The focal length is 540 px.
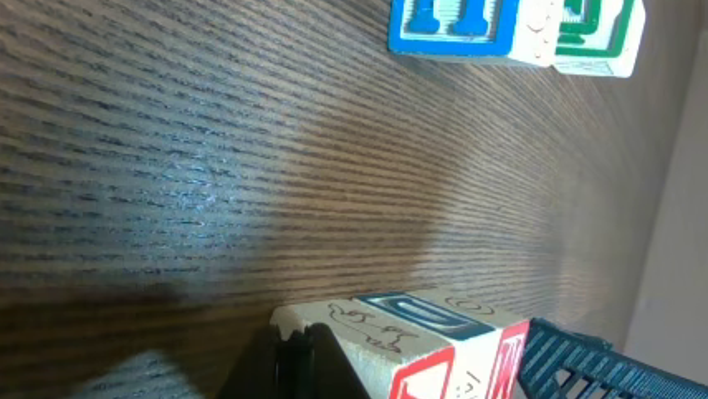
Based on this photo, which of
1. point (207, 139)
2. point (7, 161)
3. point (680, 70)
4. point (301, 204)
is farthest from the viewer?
point (680, 70)

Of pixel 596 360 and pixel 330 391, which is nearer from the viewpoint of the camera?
pixel 330 391

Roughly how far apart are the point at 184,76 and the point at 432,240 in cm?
11.2

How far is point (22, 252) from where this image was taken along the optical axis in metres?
0.067

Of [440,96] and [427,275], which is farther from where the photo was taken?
[427,275]

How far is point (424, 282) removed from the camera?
178 millimetres

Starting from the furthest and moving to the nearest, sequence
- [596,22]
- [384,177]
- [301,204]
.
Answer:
1. [596,22]
2. [384,177]
3. [301,204]

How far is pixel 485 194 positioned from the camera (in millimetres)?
206

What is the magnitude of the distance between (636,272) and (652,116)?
239 mm

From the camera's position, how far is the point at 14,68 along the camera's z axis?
0.060 metres

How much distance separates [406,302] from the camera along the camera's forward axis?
0.153 meters

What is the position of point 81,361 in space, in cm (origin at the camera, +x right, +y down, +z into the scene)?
(-4.1, 2.5, 7.9)

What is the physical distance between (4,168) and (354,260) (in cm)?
9.0

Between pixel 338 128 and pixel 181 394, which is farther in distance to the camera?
pixel 338 128

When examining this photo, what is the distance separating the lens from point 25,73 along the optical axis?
0.202ft

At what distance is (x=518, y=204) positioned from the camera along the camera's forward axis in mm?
244

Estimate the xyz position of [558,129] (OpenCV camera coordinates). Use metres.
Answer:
(0.099, -0.034, 0.272)

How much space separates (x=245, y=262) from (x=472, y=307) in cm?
8.6

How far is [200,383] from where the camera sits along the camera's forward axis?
10.2cm

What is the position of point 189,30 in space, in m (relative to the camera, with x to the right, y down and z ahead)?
(-0.026, -0.026, 0.080)

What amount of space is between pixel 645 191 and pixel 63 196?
63.7 cm

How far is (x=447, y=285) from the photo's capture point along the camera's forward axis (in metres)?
0.195

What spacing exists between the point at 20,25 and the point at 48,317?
4.0 cm
